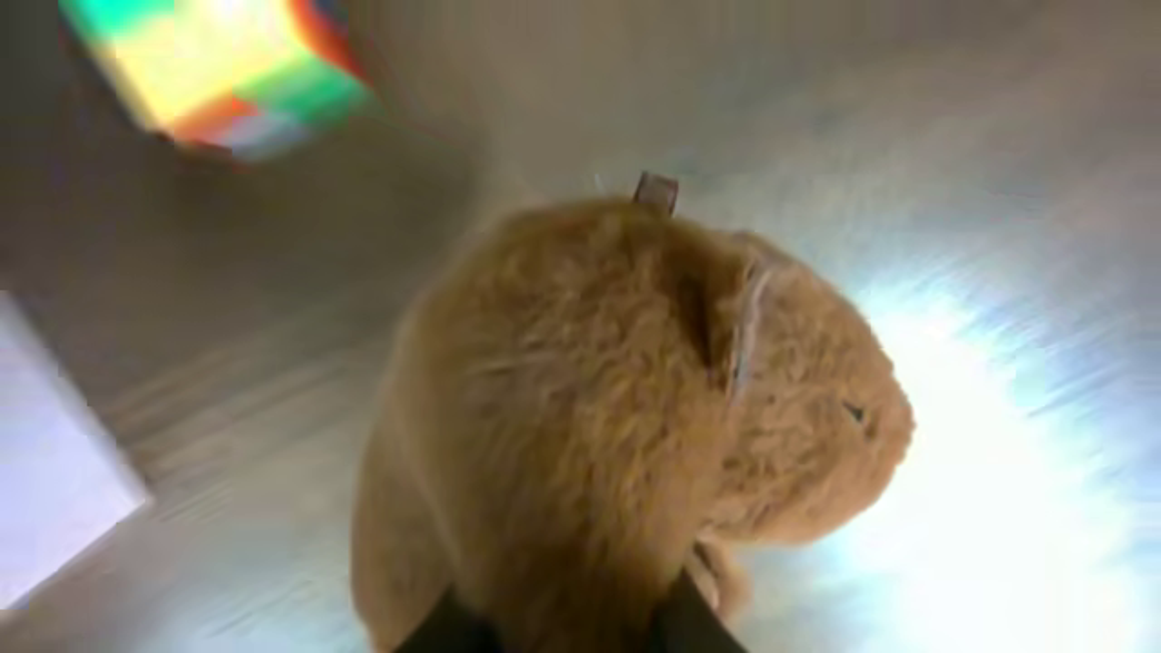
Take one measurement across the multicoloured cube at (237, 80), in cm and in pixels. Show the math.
Real span ≈ 9.1 cm
Endpoints: (107, 80), (363, 80)
Span in pixels = 363 - 107 = 256 px
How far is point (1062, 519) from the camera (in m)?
0.26
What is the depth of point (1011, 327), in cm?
24.0
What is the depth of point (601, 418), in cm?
7.5
